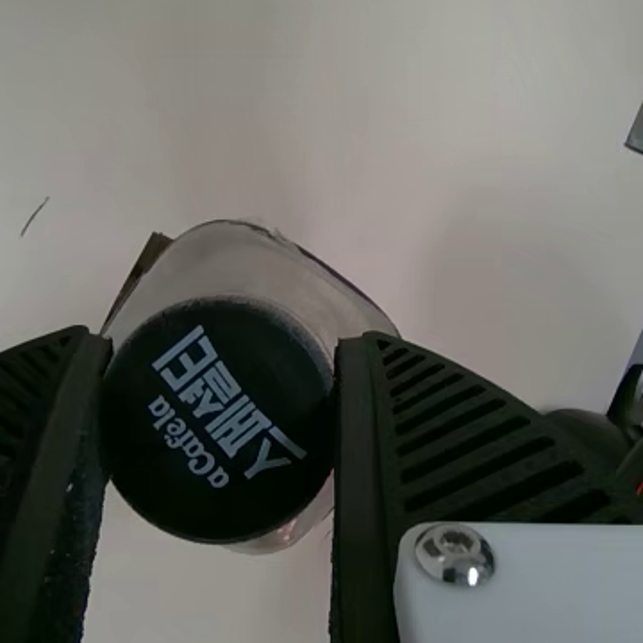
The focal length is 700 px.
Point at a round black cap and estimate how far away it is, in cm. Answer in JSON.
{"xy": [215, 422], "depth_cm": 11.5}
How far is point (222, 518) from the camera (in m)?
0.118
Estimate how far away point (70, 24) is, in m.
0.345
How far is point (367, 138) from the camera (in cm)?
32.8
